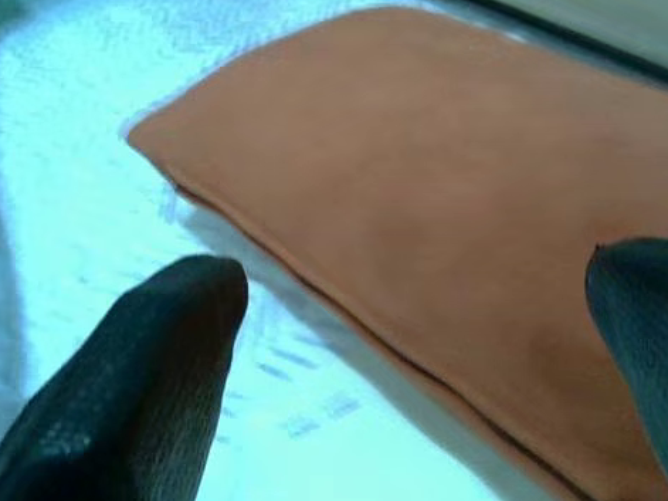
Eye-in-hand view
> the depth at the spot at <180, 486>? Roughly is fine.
3 inches
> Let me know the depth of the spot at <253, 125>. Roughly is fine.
13 inches
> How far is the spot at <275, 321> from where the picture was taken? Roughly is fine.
14 inches
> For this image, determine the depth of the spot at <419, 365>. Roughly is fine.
9 inches
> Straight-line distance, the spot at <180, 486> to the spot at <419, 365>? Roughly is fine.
6 inches
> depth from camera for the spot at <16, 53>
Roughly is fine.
28 inches
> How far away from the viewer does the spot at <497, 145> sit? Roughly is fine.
11 inches
